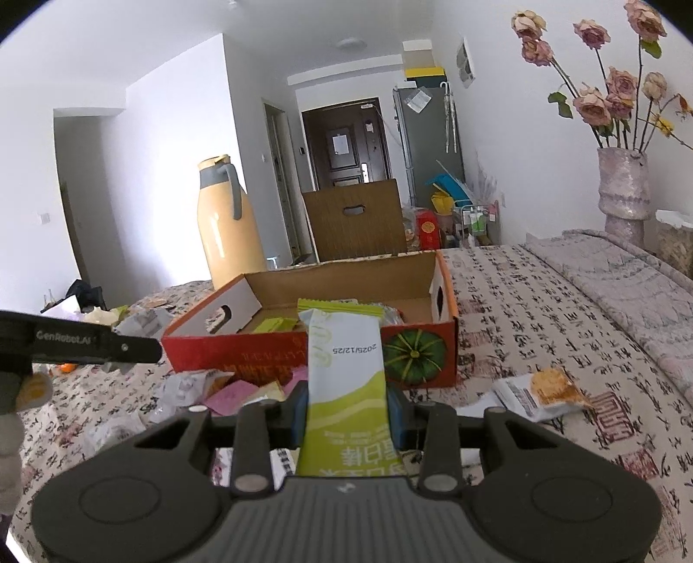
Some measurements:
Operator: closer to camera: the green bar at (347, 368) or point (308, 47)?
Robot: green bar at (347, 368)
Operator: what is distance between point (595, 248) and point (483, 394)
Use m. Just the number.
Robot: 0.51
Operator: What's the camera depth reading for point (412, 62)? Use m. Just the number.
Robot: 2.89
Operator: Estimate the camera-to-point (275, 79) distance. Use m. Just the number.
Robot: 3.41
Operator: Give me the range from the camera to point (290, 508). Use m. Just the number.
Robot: 0.05
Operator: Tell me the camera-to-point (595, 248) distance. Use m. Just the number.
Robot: 0.52
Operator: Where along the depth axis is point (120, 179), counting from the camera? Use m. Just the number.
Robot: 2.76
